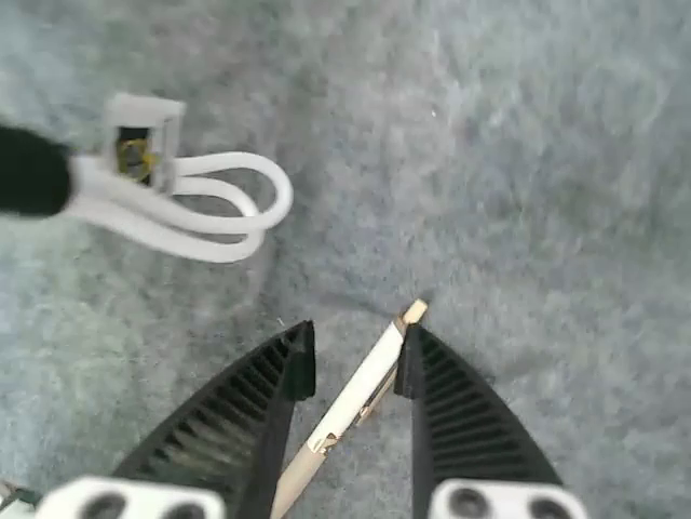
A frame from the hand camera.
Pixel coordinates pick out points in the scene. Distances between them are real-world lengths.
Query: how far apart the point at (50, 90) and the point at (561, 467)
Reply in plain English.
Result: Roughly 10.5 inches in a straight line.
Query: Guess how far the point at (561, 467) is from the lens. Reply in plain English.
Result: It's roughly 7.7 inches from the lens.
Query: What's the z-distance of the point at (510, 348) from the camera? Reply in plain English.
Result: Somewhere near 7.6 inches.
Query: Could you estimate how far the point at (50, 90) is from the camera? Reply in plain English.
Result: About 8.4 inches.
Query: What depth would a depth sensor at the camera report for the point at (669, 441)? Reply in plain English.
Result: It's 7.4 inches away.
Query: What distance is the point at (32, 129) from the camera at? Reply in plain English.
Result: Around 8.5 inches.
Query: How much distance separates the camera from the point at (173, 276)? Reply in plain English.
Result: It's about 8.4 inches away.
